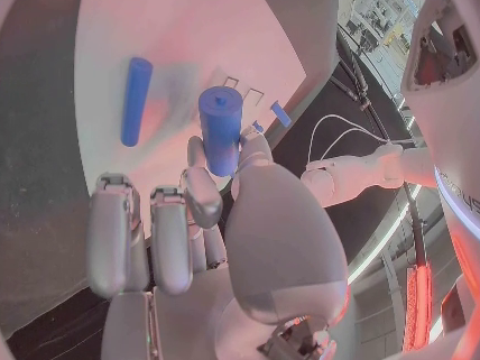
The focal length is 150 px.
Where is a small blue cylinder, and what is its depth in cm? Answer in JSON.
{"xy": [140, 71], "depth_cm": 6.6}
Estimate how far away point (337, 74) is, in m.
0.561
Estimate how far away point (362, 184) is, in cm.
35.1
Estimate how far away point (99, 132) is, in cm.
8.2
